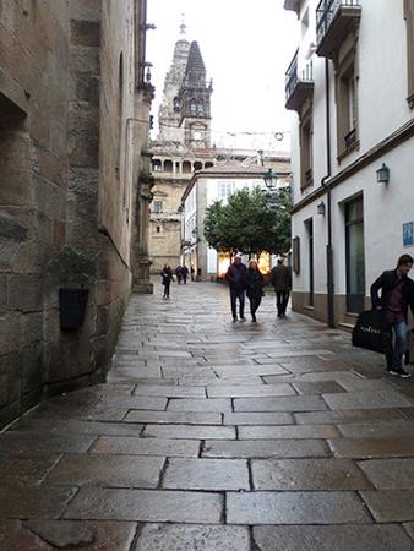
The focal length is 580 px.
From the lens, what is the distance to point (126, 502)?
3.26 meters

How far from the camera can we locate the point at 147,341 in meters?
10.1

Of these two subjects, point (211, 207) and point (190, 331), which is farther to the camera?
point (211, 207)

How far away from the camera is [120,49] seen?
33.4 ft

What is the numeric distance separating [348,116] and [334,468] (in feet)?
33.7

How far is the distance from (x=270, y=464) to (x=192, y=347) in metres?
5.67

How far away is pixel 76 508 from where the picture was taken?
317cm

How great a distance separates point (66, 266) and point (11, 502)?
9.35ft

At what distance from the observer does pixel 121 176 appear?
1177cm

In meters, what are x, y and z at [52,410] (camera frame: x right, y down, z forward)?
(-1.35, 1.18, 5.21)

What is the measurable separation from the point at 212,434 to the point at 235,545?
5.99 feet

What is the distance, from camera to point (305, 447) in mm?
4224

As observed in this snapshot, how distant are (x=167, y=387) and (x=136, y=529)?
3.35 m

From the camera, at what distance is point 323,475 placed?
144 inches

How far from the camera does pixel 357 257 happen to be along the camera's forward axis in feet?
39.9

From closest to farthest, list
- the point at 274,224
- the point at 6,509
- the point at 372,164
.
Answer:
1. the point at 6,509
2. the point at 372,164
3. the point at 274,224

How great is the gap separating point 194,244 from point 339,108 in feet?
160

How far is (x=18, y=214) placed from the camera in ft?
16.3

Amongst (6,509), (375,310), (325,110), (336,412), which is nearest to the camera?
(6,509)

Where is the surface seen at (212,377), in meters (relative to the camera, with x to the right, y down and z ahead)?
(0.07, 1.20, 6.88)

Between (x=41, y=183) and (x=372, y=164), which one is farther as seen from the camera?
(x=372, y=164)

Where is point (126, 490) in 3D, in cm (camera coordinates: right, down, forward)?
(-46, 124, 343)

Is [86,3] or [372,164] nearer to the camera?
[86,3]
